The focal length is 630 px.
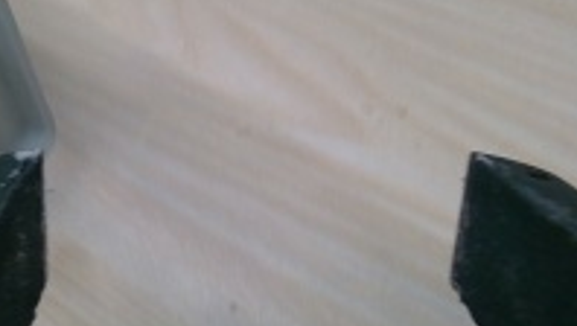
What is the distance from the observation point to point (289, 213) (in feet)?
0.54

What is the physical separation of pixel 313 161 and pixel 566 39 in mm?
98

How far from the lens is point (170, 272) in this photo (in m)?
0.15

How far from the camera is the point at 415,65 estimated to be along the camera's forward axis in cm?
20.2

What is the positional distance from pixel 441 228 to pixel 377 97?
46mm

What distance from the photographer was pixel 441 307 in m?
0.15

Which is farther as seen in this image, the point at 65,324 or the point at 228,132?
the point at 228,132

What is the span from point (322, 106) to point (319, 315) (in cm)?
6.6

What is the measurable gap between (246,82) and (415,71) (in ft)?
0.17

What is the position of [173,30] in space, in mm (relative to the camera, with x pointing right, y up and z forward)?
(-38, 44, 205)

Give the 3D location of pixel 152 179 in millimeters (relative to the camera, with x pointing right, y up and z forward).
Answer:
(-36, -4, 166)

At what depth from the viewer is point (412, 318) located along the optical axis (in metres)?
0.15

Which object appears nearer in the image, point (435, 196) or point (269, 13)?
point (435, 196)

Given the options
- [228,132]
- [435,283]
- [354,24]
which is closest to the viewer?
[435,283]

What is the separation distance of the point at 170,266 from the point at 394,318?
2.08 inches

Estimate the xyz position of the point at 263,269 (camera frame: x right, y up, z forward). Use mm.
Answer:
(-6, -25, 153)

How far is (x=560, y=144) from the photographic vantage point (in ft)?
0.61

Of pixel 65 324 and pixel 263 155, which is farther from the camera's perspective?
pixel 263 155

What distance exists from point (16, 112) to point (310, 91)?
3.70 inches

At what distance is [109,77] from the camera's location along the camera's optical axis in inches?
7.44

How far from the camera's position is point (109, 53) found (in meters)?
0.20

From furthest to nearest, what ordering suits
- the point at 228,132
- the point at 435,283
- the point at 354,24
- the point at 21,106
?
the point at 354,24, the point at 228,132, the point at 435,283, the point at 21,106

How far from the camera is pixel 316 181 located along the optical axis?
171 millimetres
